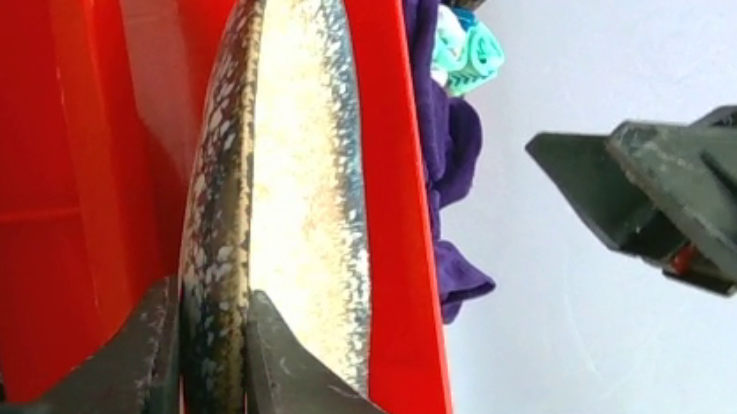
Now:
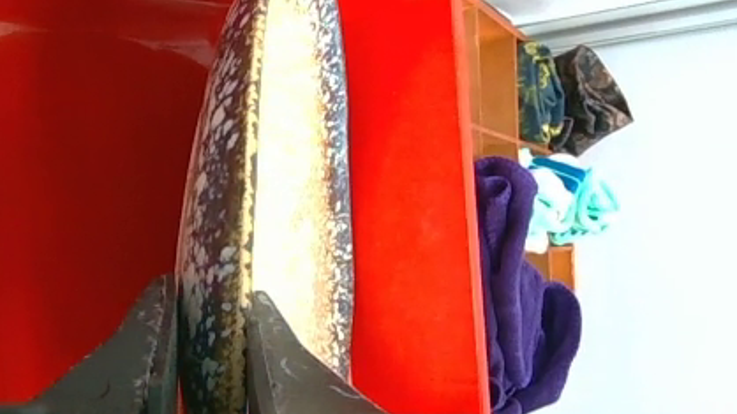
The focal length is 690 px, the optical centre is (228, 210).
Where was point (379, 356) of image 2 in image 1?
hidden
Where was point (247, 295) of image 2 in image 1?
moved
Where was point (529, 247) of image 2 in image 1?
[433, 77]
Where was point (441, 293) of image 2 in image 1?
[374, 52]
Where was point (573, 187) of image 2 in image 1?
[465, 27]
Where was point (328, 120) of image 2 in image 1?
moved
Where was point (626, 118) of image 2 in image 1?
out of view
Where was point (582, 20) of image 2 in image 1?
out of view
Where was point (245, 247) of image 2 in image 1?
moved
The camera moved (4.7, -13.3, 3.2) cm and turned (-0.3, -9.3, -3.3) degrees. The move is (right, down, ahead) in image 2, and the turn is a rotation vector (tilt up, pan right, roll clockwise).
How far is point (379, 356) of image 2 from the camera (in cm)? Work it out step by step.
Same point in image 1: hidden, so can't triangulate
Estimated depth ≈ 38.3 cm
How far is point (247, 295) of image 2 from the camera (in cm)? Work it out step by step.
Same point in image 1: it moved, so can't triangulate
Estimated depth ≈ 12.1 cm
